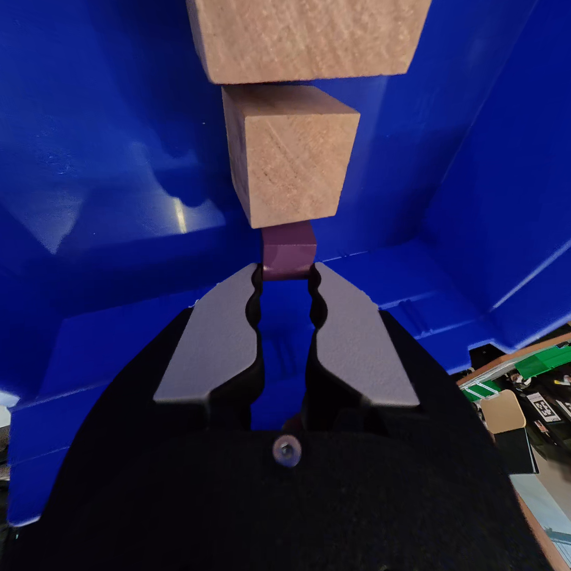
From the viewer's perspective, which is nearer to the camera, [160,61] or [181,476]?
[181,476]

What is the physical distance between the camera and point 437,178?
0.16 meters

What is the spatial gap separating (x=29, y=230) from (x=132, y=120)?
73 millimetres

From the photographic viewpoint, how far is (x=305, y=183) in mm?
90

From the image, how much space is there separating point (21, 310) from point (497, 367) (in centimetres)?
204.7

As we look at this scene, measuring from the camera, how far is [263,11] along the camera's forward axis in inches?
1.85

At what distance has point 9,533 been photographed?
4.668ft

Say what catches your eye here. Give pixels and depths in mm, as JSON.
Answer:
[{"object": "small purple cube", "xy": [289, 256], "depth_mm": 116}, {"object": "mid-sized plain wooden cube", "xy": [293, 160], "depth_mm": 82}, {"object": "blue plastic bin", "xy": [123, 154], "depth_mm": 101}, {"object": "larger wooden cube", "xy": [309, 37], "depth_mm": 52}]

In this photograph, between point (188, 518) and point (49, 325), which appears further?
point (49, 325)

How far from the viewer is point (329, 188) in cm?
9.5

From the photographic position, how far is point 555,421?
7.794ft

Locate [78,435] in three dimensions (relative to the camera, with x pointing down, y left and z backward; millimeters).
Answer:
(34, 47, -54)

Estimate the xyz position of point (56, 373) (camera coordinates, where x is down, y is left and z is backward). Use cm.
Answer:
(5.1, 13.2, -13.8)

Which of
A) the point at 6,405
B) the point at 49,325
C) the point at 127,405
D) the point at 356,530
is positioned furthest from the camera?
the point at 49,325

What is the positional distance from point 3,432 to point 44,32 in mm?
2806

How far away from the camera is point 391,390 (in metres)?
0.07

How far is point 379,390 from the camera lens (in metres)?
0.07

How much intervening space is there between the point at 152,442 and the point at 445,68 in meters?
0.18
